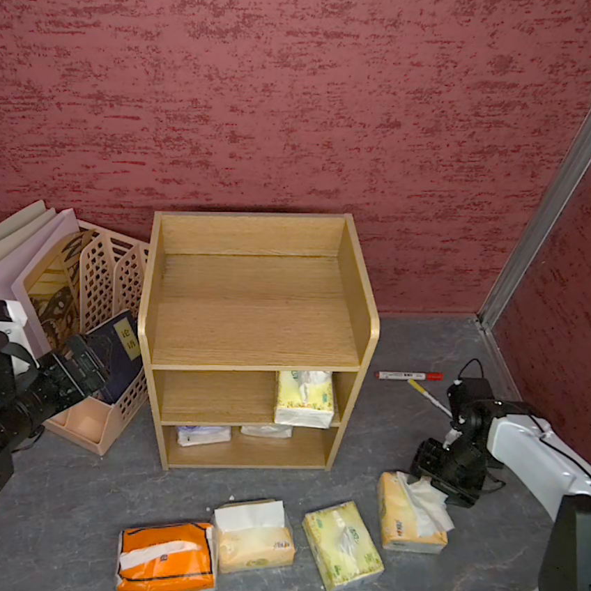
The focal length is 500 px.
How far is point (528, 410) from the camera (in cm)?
65.4
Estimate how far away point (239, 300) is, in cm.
80.9
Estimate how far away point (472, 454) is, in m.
0.726
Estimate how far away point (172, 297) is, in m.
0.806
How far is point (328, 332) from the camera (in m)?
0.767
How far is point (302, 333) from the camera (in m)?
0.765
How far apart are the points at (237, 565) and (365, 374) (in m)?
0.376
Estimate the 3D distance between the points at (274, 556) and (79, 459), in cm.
41.9
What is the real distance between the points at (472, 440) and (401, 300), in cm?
61.7
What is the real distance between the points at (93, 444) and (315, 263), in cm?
53.0
